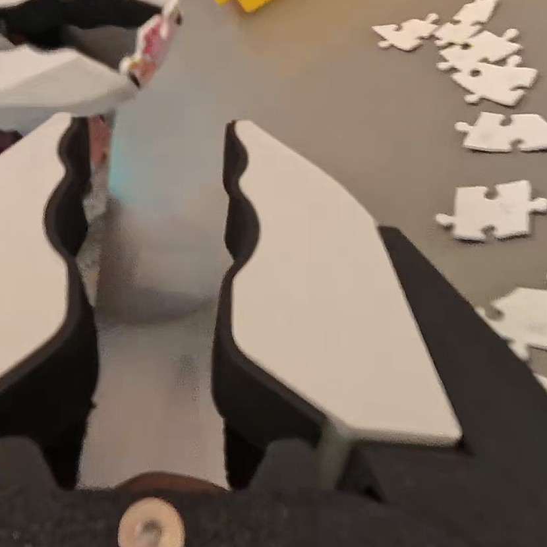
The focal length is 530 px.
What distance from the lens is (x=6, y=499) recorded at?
0.171 ft

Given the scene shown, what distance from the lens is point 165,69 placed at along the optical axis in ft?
1.621

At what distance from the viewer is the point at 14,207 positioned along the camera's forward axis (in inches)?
3.39

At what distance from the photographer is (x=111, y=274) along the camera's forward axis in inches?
13.47
